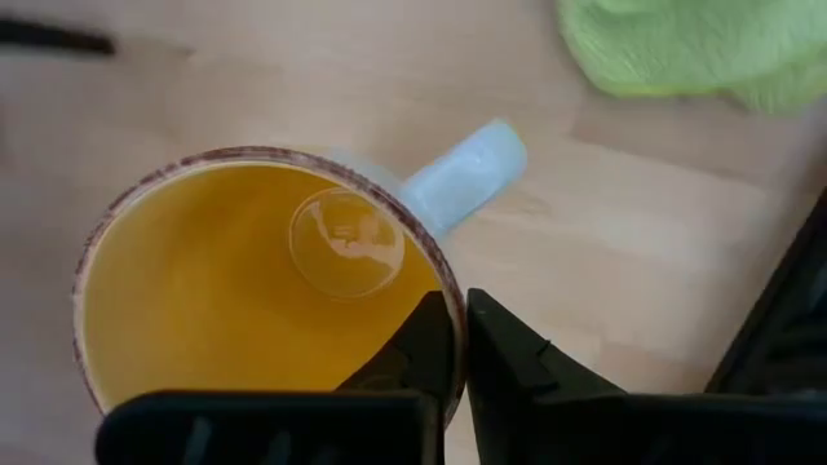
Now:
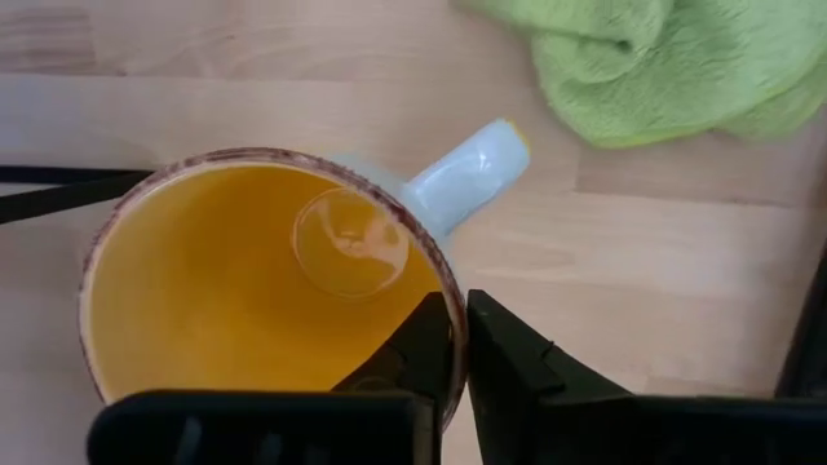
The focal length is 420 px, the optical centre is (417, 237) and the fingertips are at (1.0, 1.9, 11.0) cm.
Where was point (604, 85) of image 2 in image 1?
[625, 21]
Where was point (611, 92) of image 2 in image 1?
[631, 30]
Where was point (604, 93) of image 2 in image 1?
[622, 30]
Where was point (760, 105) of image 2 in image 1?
[779, 71]
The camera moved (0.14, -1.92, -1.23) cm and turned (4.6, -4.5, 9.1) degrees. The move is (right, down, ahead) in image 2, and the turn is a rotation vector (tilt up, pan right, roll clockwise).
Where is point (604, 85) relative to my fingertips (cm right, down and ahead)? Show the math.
Same point in image 1: (625, 21)
Lens distortion: small
Corrected for the turn = (625, 21) rotated by (-4.6, 4.5, -9.1) degrees = (623, 22)
Parallax in y = 22 - 85 = -63 px
Pixels from centre = 22 - 237 = -215 px
Depth = (focal length * move down - pixels from centre * move ahead) / parallax = (420 * (-1.92) - (-215) * (-1.23)) / (-63) = (-806.4 - 264.45) / (-63) = -1070.85 / (-63) = 17.0 cm
Right of the camera = (x - centre x) * depth / focal length = (604 - 417) * 17.0 / 420 = 7.6 cm
Down from the camera = (y - centre y) * depth / focal length = (85 - 237) * 17.0 / 420 = -6.2 cm
Offset = (right, down, depth) - fingertips = (7.6, -6.2, 17.0) - (1.0, 1.9, 11.0) = (6.6, -8.1, 6.0) cm
Is that point where the fingertips would close? no
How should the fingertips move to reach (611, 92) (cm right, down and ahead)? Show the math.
Same point in image 1: (631, 30)
Lens distortion: small
Corrected for the turn = (631, 30) rotated by (-4.6, 4.5, -9.1) degrees = (631, 30)
Parallax in y = 30 - 92 = -62 px
Pixels from centre = 30 - 237 = -207 px
Depth = (focal length * move down - pixels from centre * move ahead) / parallax = (420 * (-1.92) - (-207) * (-1.23)) / (-62) = (-806.4 - 254.61) / (-62) = -1061.01 / (-62) = 17.1 cm
Right of the camera = (x - centre x) * depth / focal length = (611 - 417) * 17.1 / 420 = 7.9 cm
Down from the camera = (y - centre y) * depth / focal length = (92 - 237) * 17.1 / 420 = -5.9 cm
Offset = (right, down, depth) - fingertips = (7.9, -5.9, 17.1) - (1.0, 1.9, 11.0) = (6.9, -7.8, 6.1) cm
Is that point where the fingertips would close? no
